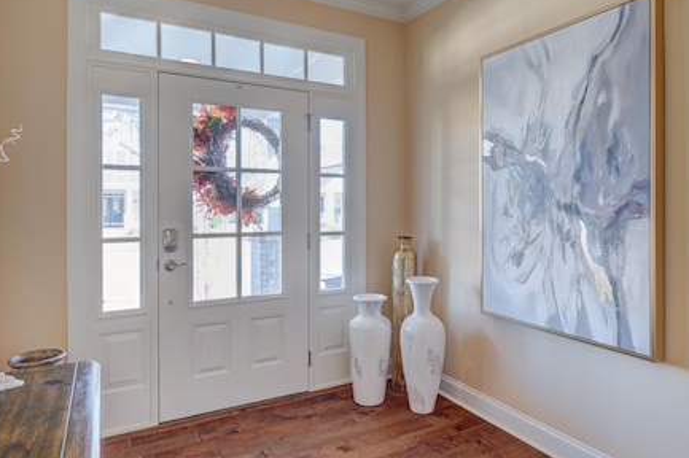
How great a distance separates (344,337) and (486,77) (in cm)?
201

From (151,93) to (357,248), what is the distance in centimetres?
163

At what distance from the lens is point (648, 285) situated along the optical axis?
1.87 metres

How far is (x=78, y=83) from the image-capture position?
2683mm

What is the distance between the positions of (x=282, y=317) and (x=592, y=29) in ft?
8.08

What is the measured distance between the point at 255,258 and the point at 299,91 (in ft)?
3.77

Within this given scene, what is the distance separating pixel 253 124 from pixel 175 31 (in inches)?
27.2

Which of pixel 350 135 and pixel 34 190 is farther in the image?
pixel 350 135

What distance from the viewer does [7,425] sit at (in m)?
1.30

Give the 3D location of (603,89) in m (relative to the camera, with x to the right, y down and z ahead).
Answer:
(1.17, -0.63, 2.02)

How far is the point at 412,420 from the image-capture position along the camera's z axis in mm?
2859

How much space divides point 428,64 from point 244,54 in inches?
49.8

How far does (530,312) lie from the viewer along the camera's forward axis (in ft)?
8.06

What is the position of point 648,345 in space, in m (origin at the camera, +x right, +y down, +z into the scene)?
(1.27, 0.49, 1.89)

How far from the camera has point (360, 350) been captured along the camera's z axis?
3013 mm

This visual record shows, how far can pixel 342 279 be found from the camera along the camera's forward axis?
11.3ft

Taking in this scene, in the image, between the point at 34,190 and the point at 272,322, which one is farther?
the point at 272,322

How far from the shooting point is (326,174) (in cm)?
334

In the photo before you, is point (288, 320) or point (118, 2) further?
point (288, 320)

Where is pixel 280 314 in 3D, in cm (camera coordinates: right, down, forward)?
(-41, 56, 324)

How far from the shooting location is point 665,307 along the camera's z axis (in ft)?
6.13
